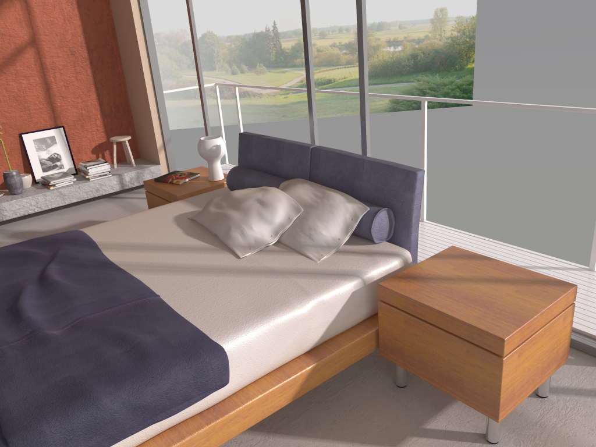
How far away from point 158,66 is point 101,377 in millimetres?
4582

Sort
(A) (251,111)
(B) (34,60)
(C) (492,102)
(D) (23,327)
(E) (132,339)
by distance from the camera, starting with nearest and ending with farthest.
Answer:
(E) (132,339) < (D) (23,327) < (C) (492,102) < (B) (34,60) < (A) (251,111)

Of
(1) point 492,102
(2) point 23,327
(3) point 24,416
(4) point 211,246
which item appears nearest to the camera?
(3) point 24,416

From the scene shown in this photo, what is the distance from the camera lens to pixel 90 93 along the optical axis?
5892 millimetres

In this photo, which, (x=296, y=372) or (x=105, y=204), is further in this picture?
(x=105, y=204)

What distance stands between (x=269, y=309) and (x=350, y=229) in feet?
2.40

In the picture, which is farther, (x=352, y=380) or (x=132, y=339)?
(x=352, y=380)

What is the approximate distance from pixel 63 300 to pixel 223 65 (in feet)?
68.5

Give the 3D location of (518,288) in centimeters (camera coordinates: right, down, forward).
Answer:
(94, 28, 219)

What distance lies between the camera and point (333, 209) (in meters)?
2.77

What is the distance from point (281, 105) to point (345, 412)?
68.8ft

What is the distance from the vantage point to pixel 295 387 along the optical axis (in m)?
2.21

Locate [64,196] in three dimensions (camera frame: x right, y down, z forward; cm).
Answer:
(-245, -28, 542)

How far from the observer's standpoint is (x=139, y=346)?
194 cm

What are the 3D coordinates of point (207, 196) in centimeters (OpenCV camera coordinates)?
(-66, -20, 375)

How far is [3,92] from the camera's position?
5.36 m

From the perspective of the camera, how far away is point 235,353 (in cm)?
204

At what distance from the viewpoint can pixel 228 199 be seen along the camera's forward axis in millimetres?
3120

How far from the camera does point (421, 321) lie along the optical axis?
2.19 meters

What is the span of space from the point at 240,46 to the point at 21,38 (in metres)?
17.1

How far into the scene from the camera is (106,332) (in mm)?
2060

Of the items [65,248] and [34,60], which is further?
[34,60]

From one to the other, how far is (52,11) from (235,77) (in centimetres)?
1706
